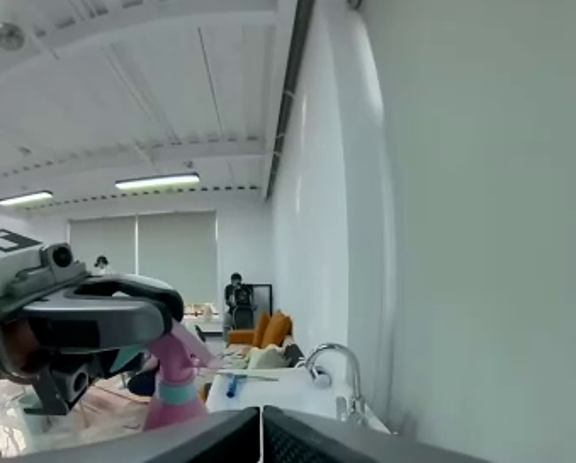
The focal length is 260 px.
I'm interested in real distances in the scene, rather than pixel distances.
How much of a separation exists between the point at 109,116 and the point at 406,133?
8.575 ft

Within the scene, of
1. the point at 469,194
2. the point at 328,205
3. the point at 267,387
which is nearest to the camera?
the point at 469,194

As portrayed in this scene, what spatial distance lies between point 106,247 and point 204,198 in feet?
6.202

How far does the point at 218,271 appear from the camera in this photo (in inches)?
154.20

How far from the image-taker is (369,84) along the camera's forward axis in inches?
39.67

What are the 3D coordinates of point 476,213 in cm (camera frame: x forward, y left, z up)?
(54.1, -44.1, 5.5)

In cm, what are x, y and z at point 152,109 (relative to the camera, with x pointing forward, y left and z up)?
(220.0, 125.9, 120.3)

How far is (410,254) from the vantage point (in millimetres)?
815

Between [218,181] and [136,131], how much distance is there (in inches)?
64.81

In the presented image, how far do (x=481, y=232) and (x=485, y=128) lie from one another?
234mm

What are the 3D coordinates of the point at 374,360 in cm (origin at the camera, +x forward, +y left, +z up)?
(84.5, -32.9, -46.1)

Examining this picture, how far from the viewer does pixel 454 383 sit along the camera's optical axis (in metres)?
0.533

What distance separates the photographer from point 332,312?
3.408ft

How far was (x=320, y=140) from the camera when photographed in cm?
127.4

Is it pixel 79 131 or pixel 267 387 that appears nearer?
pixel 267 387

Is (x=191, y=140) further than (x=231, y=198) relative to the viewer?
No

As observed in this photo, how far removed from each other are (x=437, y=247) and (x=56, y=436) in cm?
251.8

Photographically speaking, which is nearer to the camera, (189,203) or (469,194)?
(469,194)

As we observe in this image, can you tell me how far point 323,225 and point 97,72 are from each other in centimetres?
205.6

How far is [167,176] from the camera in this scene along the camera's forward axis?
116.89 inches

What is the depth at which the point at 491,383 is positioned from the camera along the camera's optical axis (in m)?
0.424

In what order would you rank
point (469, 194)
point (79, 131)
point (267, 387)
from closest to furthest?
1. point (469, 194)
2. point (267, 387)
3. point (79, 131)

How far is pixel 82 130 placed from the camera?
2.199 meters
